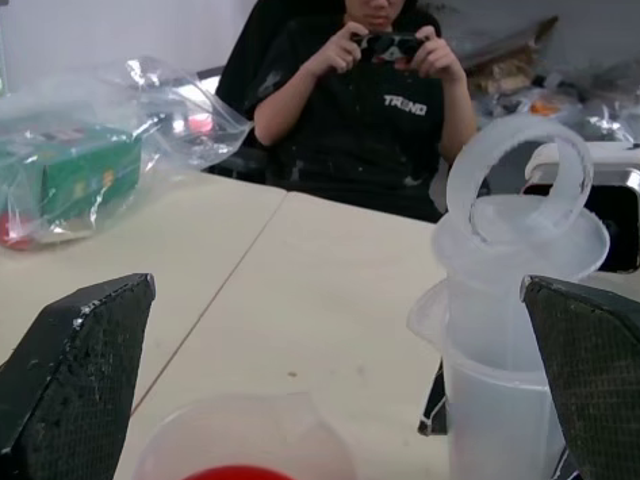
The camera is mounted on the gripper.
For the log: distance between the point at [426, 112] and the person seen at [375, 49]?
~21.0 centimetres
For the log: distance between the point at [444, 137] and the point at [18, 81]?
~87.2 centimetres
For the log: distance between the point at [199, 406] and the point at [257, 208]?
~43.4 centimetres
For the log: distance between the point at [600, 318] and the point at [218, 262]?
~47.7 centimetres
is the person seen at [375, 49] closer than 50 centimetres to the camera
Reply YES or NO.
NO
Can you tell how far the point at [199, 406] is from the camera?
~24.7 centimetres
